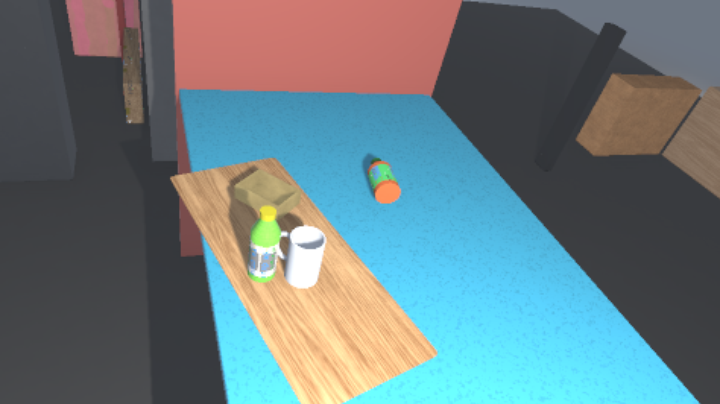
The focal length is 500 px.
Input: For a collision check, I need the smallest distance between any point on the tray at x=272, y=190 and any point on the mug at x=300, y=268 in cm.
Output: approx. 12.4 cm
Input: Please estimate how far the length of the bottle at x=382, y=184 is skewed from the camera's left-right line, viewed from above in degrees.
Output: approx. 79°
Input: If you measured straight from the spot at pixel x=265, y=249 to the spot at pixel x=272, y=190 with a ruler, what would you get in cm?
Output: approx. 31.2 cm
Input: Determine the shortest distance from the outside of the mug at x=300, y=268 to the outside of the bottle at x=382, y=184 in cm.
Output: approx. 28.9 cm
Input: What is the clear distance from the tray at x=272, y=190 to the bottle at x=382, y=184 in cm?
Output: approx. 18.7 cm
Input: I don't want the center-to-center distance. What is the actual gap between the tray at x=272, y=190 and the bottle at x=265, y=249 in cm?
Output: approx. 13.5 cm
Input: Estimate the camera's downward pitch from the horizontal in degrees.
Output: approx. 37°
